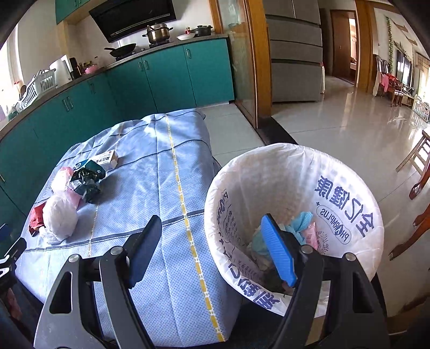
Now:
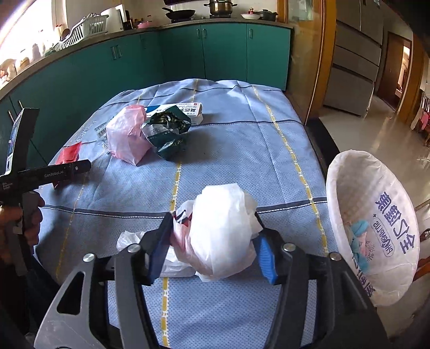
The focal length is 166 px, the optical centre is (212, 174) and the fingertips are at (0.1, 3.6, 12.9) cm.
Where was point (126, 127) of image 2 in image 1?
[61, 185]
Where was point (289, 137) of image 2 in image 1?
[180, 159]
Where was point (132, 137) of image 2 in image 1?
[66, 192]
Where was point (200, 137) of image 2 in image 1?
[112, 180]
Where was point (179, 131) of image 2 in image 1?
[93, 180]
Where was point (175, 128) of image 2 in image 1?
[89, 179]
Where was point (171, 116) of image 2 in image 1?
[85, 171]
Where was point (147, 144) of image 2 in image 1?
[77, 194]
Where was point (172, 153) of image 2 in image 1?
[89, 198]
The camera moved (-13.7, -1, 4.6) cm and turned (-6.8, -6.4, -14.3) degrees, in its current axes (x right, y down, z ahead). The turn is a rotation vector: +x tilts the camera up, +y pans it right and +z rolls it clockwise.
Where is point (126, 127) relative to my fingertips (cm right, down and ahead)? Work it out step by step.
Same point in image 1: (61, 185)
Lens distortion: too large to triangulate
Depth by eye ≈ 19.4 cm
Right of the camera ≈ -11.6 cm
Down from the camera ≈ -6.2 cm
Offset = (right, down, depth) - fingertips = (-11.6, -6.2, 19.4) - (0.1, 3.6, 12.9) = (-11.7, -9.8, 6.5) cm
Is that point where the fingertips would close? no
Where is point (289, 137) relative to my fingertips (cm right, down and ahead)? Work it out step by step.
Same point in image 1: (180, 159)
Lens distortion: too large to triangulate
Depth by eye ≈ 24.4 cm
Right of the camera ≈ 12.3 cm
Down from the camera ≈ -5.9 cm
Offset = (right, down, depth) - fingertips = (12.3, -5.9, 24.4) - (0.1, 3.6, 12.9) = (12.2, -9.5, 11.5) cm
Is that point where the fingertips would close? no
